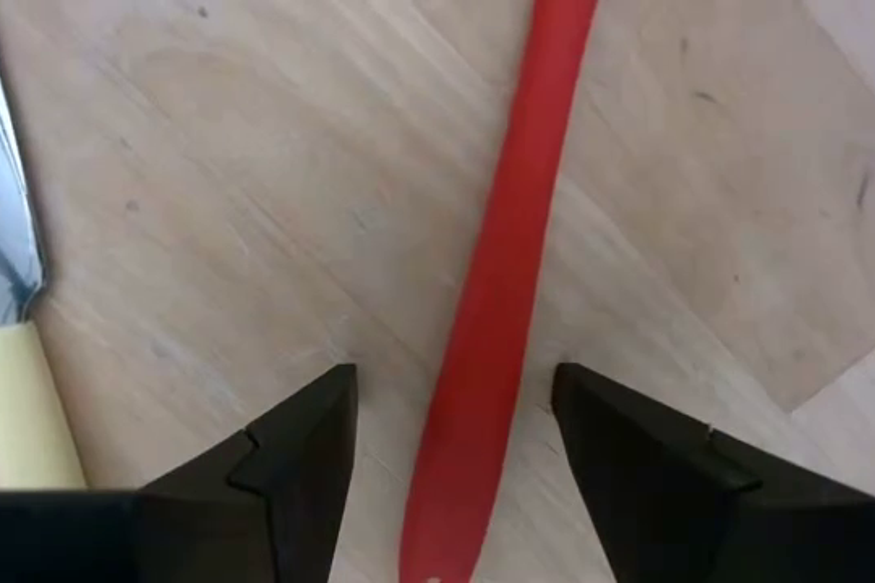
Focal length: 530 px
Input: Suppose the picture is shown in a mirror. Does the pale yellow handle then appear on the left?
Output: no
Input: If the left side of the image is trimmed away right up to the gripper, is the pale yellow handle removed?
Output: yes
